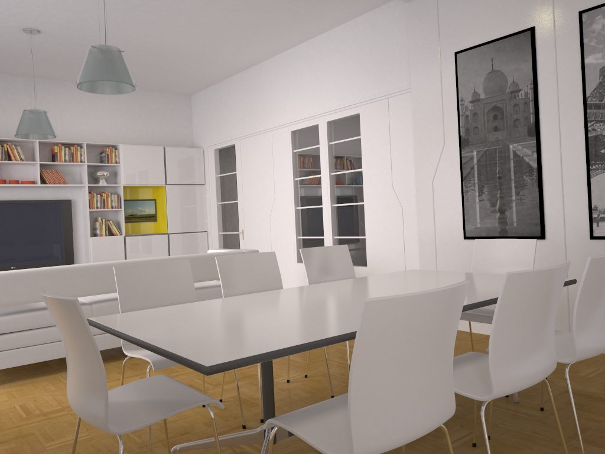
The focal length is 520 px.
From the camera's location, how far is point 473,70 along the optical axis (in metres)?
4.82

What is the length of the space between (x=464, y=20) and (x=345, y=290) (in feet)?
10.5

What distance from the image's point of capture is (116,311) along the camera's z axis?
14.7 ft

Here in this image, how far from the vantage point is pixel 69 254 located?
26.4ft

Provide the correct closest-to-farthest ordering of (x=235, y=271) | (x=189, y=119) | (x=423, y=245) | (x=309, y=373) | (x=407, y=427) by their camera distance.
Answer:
(x=407, y=427) → (x=235, y=271) → (x=309, y=373) → (x=423, y=245) → (x=189, y=119)

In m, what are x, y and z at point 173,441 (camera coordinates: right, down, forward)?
(-0.69, 1.20, 2.79)

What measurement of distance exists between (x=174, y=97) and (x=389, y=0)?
4888 mm

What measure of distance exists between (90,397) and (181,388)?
420 mm

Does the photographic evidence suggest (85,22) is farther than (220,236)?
No

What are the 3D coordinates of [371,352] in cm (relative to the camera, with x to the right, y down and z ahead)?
(19, 38, 146)

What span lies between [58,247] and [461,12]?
6486 millimetres

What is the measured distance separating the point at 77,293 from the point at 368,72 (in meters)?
3.93

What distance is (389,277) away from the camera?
11.6 feet

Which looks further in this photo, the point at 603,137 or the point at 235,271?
the point at 603,137

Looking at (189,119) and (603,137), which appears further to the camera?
(189,119)

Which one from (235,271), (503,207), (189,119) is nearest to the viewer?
(235,271)

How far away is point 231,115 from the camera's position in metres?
8.54

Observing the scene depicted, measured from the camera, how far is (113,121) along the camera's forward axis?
8.71 m

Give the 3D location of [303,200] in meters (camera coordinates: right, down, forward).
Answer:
(0.02, -0.21, 7.20)

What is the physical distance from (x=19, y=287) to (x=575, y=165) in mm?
4441

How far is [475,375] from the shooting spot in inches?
85.3

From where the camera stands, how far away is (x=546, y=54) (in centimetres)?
430

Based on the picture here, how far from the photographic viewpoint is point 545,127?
4.33m
